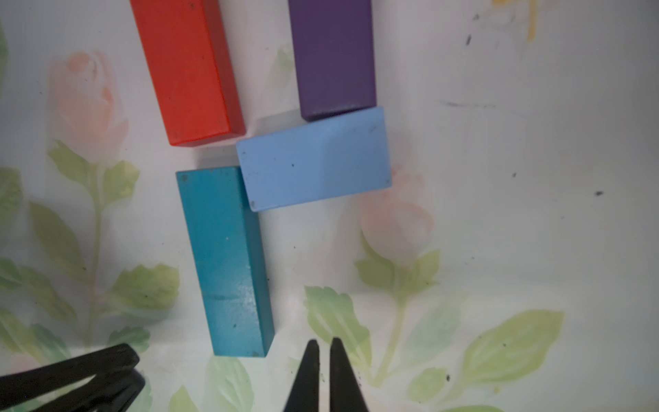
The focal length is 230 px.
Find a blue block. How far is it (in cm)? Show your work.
Position in the image: (223, 224)
Edge pixels: (211, 168), (251, 356)
Size in the image = √((251 − 211)² + (356 − 168)²) = 192 px
True size ≈ 8.7 cm
Distance from the camera = focal length × true size / size in the image = 230 × 8.7 / 192 = 10.4 cm
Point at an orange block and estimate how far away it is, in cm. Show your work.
Position in the image: (179, 26)
Edge pixels: (151, 75), (229, 58)
Size in the image = √((229 − 151)² + (75 − 58)²) = 80 px
True size ≈ 3.1 cm
Distance from the camera = focal length × true size / size in the image = 230 × 3.1 / 80 = 8.9 cm
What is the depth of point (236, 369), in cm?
13.6
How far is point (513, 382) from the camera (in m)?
0.115
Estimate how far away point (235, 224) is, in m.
0.102
